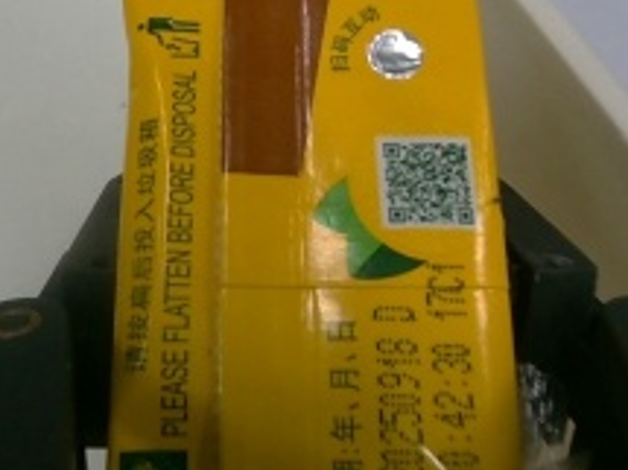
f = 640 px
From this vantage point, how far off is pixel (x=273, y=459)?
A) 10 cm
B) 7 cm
B
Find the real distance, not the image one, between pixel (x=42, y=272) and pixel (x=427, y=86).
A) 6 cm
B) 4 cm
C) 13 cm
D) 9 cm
C
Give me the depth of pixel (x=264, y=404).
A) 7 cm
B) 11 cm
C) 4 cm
A
